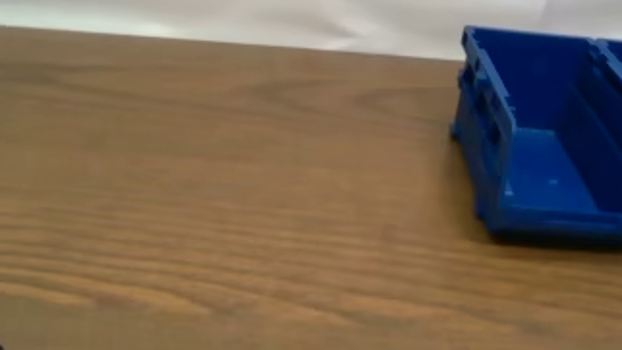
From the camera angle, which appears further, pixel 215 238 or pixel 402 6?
pixel 402 6

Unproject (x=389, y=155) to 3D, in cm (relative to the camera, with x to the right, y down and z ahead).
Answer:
(5.7, -1.4, 46.4)

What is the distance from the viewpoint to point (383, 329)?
1.064 ft

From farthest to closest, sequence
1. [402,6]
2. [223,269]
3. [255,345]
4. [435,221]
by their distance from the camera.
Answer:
[402,6] → [435,221] → [223,269] → [255,345]

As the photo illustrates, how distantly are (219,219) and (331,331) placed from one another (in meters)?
0.11

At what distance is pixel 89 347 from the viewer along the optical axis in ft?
0.99

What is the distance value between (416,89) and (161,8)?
0.25 meters

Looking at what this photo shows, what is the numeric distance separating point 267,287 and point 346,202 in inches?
3.75

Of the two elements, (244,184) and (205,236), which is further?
(244,184)

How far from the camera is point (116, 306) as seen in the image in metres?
0.32

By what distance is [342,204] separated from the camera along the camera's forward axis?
1.349 ft

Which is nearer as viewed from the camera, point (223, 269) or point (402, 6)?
point (223, 269)

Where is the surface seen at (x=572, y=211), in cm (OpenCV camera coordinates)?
(15.0, 2.1, 36.2)

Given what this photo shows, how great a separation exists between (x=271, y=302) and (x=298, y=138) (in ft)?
0.56

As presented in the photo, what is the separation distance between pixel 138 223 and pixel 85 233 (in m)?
0.03

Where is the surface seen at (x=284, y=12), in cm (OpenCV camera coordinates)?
(-2.5, -15.4, 58.9)

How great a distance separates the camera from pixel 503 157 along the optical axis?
0.37 metres

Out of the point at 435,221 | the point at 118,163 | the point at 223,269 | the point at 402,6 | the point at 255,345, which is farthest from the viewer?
the point at 402,6

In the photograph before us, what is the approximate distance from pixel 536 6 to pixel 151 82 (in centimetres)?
35.4

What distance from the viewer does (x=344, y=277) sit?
1.160ft

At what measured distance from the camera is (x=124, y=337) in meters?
0.31

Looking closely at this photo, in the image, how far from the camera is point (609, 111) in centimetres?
41.7

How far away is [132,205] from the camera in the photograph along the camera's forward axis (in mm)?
392
